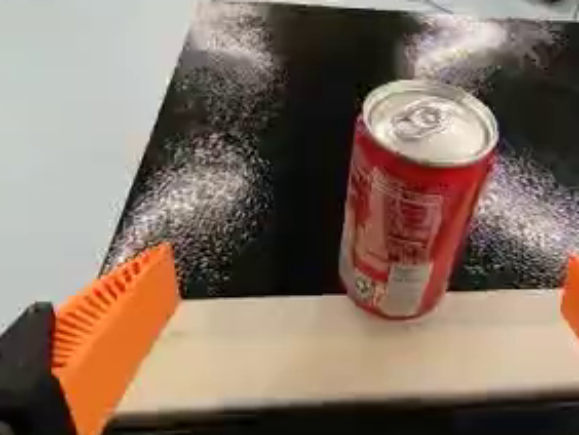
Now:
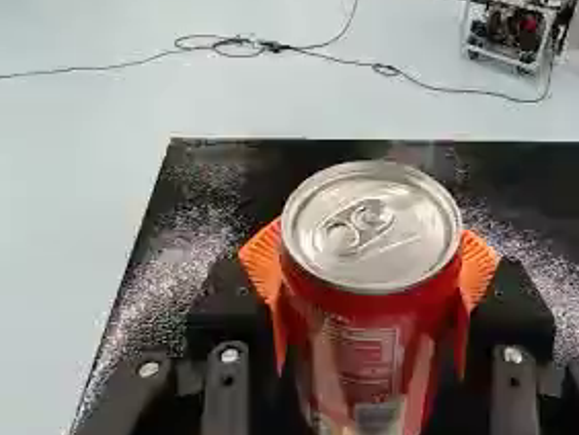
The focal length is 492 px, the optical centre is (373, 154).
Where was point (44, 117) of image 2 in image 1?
[66, 30]
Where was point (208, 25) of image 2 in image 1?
out of view
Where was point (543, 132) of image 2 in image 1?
hidden
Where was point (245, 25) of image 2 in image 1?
out of view
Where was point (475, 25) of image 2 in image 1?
out of view
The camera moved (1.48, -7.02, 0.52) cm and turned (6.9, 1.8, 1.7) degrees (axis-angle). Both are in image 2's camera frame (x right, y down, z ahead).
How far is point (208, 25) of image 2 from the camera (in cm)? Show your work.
In image 1: out of view, so can't triangulate
Depth ≈ 286.8 cm
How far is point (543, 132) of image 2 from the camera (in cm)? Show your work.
In image 1: hidden, so can't triangulate
Depth ≈ 231.2 cm
